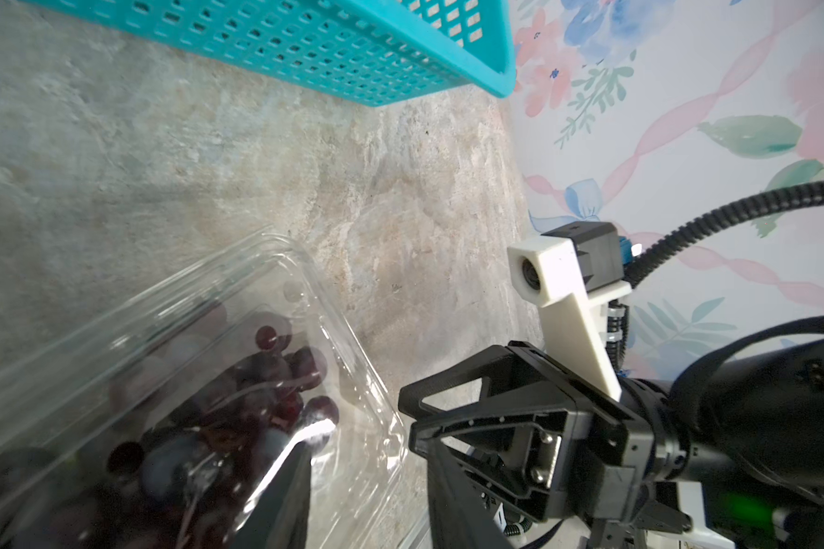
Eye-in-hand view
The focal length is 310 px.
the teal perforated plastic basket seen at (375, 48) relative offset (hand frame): 0.3 cm right, then 11.4 cm up, then 13.6 cm forward
